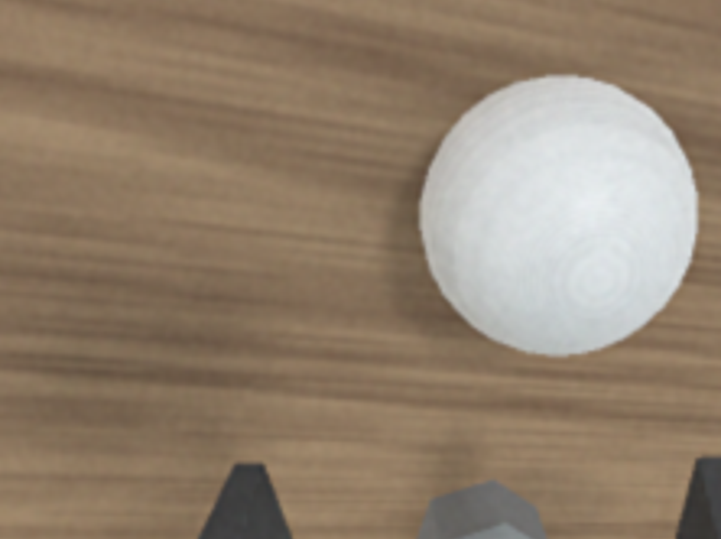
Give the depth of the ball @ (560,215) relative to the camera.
12.7 cm

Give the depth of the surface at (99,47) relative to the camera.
17.1 cm

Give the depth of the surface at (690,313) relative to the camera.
20.4 cm

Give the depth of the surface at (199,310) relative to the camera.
19.9 cm

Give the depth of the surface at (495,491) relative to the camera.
22.5 cm

